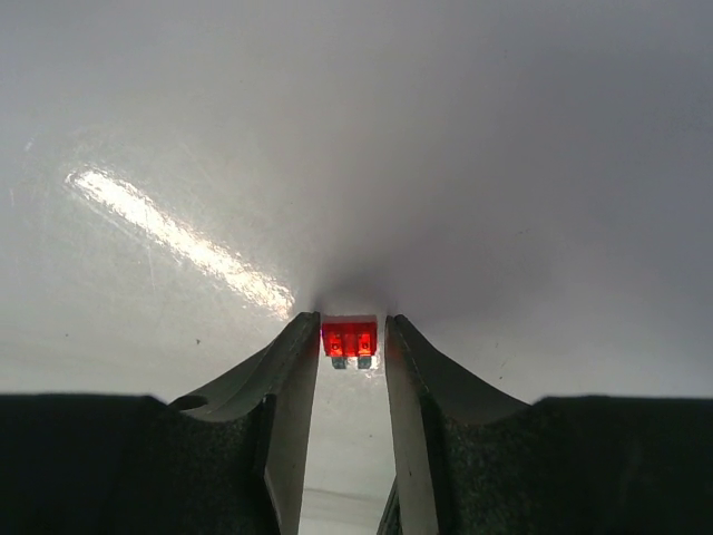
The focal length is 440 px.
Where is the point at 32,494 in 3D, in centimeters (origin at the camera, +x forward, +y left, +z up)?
(2.9, 2.2, -1.5)

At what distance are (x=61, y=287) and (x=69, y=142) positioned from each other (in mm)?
52

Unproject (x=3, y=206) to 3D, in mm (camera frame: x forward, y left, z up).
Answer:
(142, 117, 21)

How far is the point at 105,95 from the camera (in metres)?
0.126

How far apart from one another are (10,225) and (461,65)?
0.152 meters

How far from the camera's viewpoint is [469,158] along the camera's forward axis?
0.423ft

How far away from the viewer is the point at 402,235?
14.0cm

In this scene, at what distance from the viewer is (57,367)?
0.549 ft

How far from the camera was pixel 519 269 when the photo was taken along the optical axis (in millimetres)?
142

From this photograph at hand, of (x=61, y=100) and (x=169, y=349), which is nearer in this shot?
(x=61, y=100)

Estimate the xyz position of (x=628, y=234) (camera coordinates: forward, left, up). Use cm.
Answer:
(13.6, -8.4, 1.1)

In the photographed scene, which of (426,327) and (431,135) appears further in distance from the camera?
(426,327)

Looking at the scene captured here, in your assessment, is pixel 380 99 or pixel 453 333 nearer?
pixel 380 99

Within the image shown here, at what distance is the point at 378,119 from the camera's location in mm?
126

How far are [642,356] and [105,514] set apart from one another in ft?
0.562

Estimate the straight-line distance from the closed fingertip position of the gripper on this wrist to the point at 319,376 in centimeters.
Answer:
2.7

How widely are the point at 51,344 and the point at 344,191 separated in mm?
126

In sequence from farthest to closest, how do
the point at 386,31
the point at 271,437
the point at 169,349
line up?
the point at 169,349 → the point at 386,31 → the point at 271,437

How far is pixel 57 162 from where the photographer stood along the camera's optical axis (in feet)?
0.443

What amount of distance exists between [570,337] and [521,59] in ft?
0.302

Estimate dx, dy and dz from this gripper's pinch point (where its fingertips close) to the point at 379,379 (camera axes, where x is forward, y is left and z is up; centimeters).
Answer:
(1.3, -1.3, -2.2)

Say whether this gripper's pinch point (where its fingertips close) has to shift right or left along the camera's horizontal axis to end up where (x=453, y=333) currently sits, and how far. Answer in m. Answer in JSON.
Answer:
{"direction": "right", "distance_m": 0.039}

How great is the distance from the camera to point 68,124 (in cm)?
13.0

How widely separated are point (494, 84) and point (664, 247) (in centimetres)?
7.6

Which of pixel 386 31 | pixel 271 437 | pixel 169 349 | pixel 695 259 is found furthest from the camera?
pixel 169 349

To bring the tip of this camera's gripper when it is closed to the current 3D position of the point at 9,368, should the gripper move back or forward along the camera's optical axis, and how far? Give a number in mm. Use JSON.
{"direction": "forward", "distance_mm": 20}

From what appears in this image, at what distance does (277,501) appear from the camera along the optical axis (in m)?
0.073
